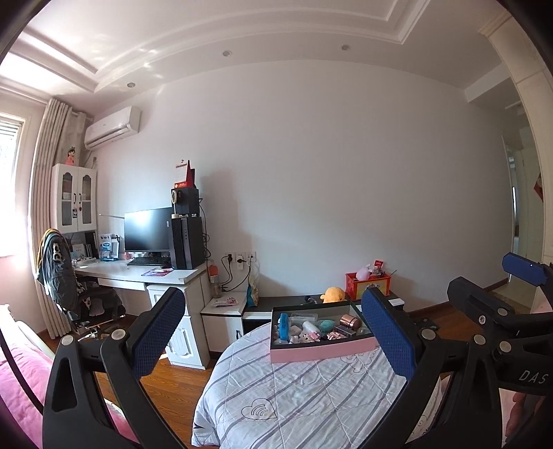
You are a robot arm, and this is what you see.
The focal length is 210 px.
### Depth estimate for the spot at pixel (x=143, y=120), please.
Around 1.74 m.

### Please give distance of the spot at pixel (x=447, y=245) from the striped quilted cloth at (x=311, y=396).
Close to 2.10 m.

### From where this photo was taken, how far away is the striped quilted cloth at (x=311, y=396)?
It's 0.33 m away.

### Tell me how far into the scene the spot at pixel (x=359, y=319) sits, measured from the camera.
Roughly 0.58 m.

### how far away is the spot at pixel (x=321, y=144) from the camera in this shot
The depth is 1.65 m.

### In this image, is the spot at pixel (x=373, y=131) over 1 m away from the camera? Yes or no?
yes

